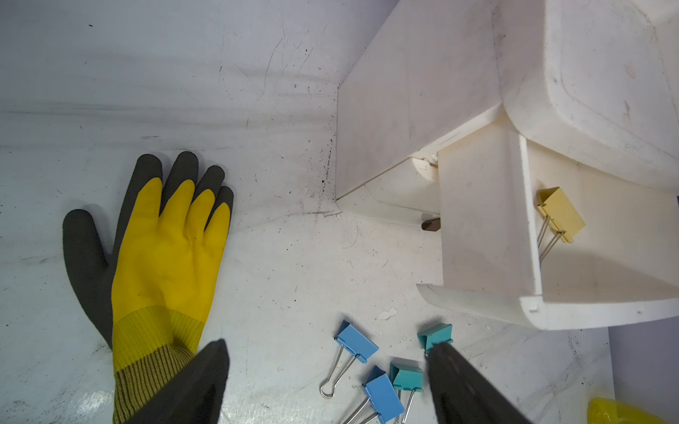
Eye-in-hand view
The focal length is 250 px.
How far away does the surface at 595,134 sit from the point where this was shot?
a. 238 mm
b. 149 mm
b
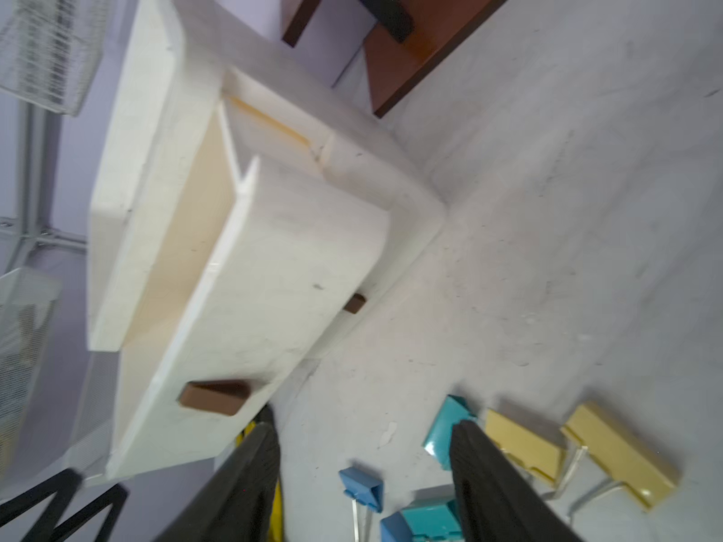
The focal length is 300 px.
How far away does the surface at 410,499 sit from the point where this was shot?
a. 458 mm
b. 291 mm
b
